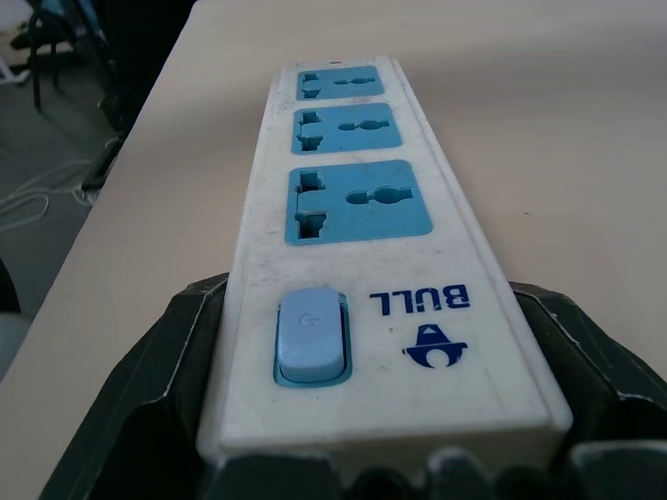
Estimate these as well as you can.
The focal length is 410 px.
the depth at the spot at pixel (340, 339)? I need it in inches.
around 2.6 inches
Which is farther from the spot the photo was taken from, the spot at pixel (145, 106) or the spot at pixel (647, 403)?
the spot at pixel (145, 106)
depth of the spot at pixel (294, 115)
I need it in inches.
around 5.4 inches
